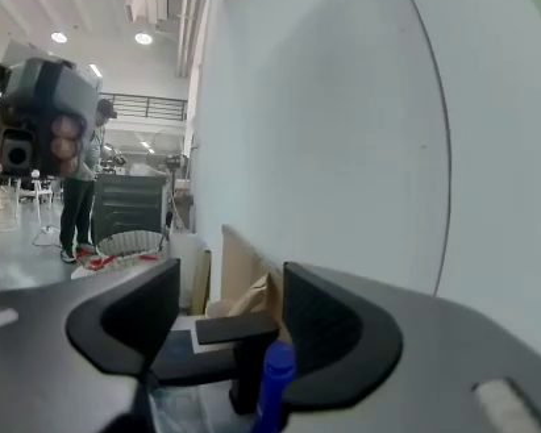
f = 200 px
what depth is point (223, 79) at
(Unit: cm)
Approximately 91.4 cm.
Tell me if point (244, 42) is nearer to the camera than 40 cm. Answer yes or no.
No.
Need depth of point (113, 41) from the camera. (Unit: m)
Approximately 3.637 m.
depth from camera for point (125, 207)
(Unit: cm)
Approximately 114.5 cm.
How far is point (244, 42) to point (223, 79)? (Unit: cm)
Approximately 36.9 cm.
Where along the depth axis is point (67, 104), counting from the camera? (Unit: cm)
Approximately 8.1 cm.
